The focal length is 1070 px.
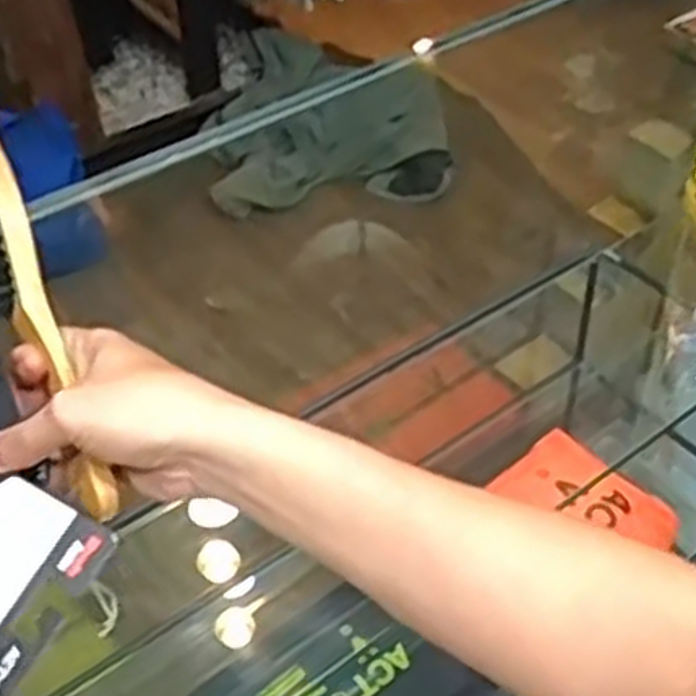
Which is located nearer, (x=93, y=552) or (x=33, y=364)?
(x=93, y=552)

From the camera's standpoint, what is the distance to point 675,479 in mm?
1443

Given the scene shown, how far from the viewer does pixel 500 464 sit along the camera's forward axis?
4.715 feet

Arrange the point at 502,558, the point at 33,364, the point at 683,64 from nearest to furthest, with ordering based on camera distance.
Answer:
the point at 502,558 < the point at 33,364 < the point at 683,64

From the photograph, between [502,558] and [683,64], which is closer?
[502,558]

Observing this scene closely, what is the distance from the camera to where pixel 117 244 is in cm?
261.0

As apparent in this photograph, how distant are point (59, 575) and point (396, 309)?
77.64 inches

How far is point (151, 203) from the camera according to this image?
2586 mm

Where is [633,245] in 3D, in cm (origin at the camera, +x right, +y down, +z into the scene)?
(34.8, -12.3, 129.5)

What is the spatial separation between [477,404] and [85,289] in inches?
52.64

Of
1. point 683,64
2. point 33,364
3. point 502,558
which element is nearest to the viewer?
point 502,558

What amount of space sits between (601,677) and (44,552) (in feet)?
0.820

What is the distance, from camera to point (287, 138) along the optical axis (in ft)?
8.996

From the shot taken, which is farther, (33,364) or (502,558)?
(33,364)

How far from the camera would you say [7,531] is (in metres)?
0.492

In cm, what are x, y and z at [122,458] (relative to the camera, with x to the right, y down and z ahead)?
(-10.2, 5.1, 49.6)

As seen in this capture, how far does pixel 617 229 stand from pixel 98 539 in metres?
0.961

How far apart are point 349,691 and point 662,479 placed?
0.619m

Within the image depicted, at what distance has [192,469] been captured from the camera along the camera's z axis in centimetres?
50.4

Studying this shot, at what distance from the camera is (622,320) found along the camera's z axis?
4.598 ft

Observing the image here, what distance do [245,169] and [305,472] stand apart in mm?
2273

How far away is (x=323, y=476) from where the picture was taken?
47.7 centimetres

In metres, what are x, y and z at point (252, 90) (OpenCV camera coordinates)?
(-0.239, -0.655, 2.844)
